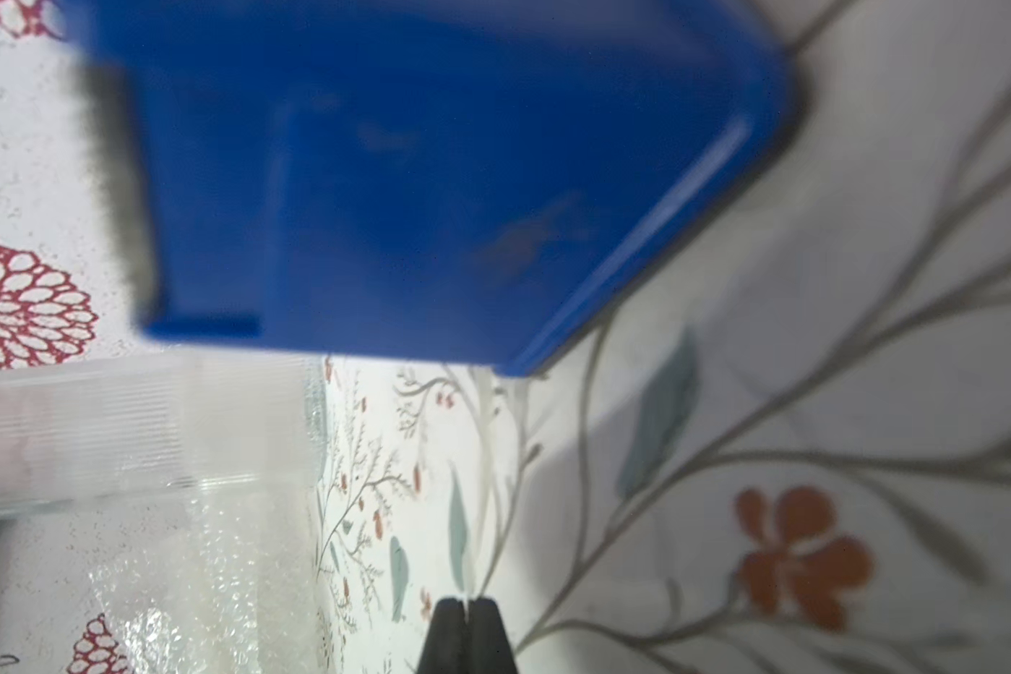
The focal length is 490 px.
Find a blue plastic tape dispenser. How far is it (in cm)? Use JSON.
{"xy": [418, 155], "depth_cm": 4.3}
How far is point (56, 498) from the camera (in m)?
0.25
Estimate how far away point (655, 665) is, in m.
0.08
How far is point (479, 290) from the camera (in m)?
0.06
